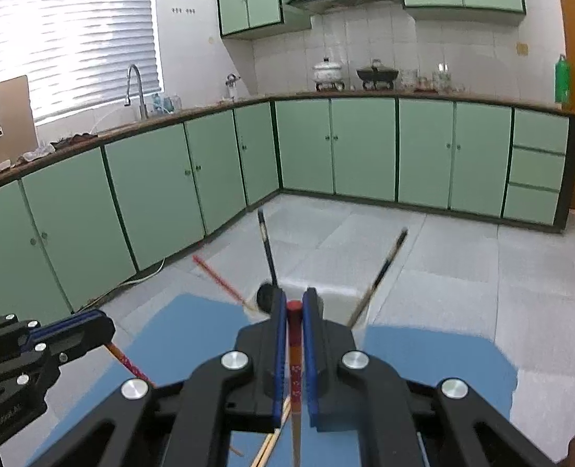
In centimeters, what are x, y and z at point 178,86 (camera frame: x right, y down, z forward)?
(-81.7, -108.5, 211.4)

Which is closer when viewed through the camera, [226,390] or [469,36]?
[226,390]

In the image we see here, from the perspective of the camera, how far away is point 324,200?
7.779 feet

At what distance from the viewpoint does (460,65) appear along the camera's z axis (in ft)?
6.01

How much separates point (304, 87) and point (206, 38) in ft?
3.14

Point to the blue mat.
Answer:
(423,375)

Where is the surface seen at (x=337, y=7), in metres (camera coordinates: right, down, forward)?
(0.376, -1.737, 1.999)

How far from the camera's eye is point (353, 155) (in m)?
2.10

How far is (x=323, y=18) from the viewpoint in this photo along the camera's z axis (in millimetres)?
2200

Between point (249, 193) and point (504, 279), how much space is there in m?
1.69

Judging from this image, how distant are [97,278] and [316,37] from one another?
239.9 cm

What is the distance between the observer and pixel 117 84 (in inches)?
67.23

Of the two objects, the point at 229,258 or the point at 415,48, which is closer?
the point at 229,258

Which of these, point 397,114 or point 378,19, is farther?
point 378,19

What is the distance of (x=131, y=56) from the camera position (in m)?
1.72

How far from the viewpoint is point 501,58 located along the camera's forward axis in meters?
1.63

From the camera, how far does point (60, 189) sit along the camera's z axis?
1119mm

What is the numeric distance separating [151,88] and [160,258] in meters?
1.20
